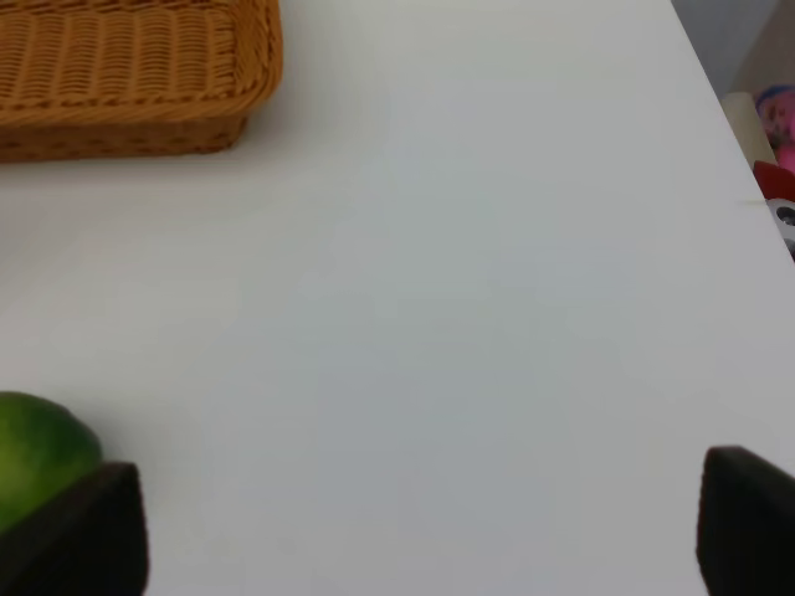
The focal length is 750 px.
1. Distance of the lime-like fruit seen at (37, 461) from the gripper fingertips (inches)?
9.9 inches away.
